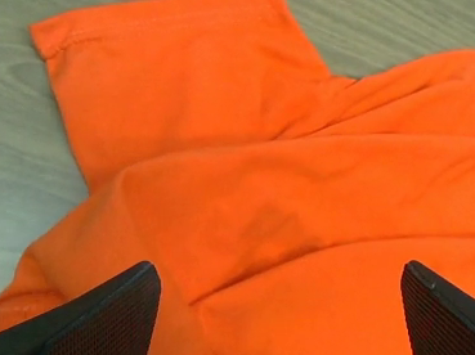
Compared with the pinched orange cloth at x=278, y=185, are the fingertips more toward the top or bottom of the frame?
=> Bottom.
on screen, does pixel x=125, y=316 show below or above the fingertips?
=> Below.
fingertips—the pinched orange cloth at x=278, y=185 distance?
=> Around 147mm.
